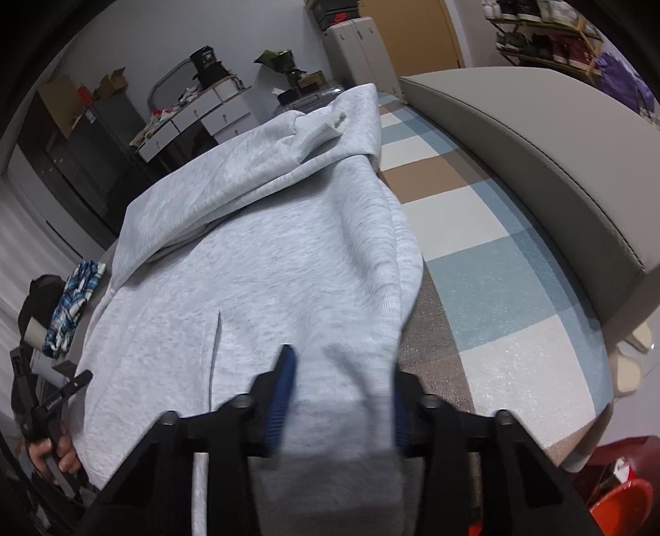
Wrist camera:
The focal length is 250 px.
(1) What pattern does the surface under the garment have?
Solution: Large coloured checks
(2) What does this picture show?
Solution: A gripper is held over a light grey garment laid on a bed in a room with a desk, a suitcase and a shoe rack.
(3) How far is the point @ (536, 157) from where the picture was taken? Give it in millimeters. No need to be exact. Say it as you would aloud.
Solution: One hundred eight millimetres
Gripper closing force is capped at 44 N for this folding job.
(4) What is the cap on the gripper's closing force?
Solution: The closing force is capped at 44 N.
